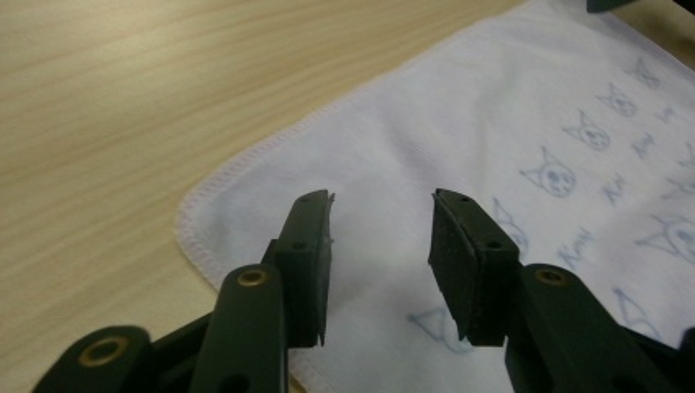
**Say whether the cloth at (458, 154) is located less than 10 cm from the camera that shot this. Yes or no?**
No.

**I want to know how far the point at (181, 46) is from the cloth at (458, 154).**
13.9 cm.

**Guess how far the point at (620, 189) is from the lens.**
19.5 cm.

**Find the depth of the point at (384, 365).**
11.8 cm.

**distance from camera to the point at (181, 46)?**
16.1 cm.

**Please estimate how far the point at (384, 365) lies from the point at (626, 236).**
14.7 cm.

